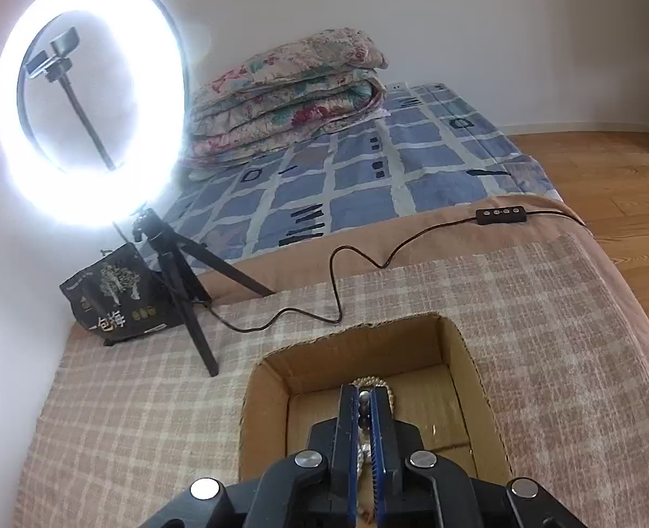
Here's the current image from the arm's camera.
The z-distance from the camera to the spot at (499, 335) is 0.273 m.
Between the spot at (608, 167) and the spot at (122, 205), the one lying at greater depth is the spot at (608, 167).
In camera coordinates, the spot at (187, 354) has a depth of 0.412 m.
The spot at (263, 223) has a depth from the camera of 0.650 m.
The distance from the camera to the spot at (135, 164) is 0.257 m.
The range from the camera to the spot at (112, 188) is 0.278 m.
